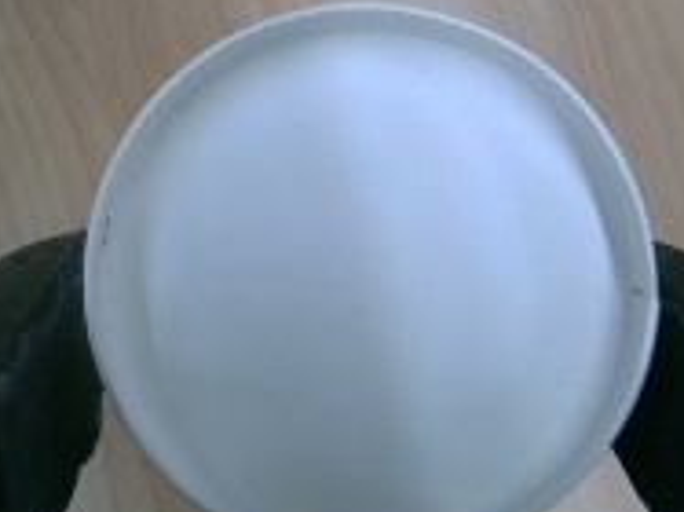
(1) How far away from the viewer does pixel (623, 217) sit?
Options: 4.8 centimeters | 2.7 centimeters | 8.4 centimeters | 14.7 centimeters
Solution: 8.4 centimeters
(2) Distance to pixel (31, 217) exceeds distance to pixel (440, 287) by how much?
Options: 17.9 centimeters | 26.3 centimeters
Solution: 17.9 centimeters
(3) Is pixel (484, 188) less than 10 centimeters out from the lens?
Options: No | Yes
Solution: Yes
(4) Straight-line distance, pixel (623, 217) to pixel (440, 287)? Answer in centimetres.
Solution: 2.0 centimeters
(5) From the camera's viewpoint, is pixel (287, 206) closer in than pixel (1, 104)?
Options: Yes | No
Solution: Yes
